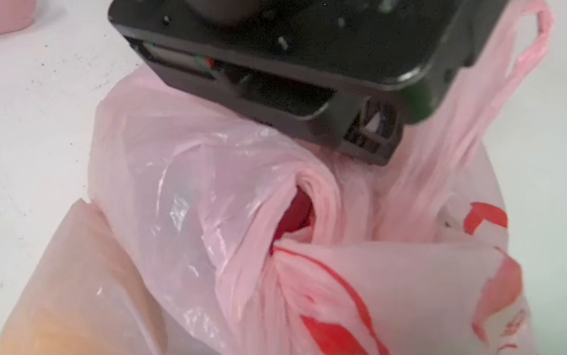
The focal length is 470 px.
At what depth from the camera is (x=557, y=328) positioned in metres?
0.296

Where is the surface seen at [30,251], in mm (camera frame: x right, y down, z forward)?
(-137, 38, 239)

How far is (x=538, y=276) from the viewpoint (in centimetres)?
31.2

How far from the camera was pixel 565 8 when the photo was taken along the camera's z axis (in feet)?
1.516

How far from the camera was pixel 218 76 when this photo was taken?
0.117 meters

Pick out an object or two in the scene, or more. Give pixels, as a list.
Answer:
- knot [275,246]

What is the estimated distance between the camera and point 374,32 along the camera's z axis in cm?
9.2

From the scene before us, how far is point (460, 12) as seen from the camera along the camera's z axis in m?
0.088

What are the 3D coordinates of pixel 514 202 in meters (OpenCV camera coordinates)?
(0.155, 0.017, 0.337)

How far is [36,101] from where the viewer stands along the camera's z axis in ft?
0.932

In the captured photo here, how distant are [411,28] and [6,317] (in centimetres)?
22.8

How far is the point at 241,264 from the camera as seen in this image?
0.364ft
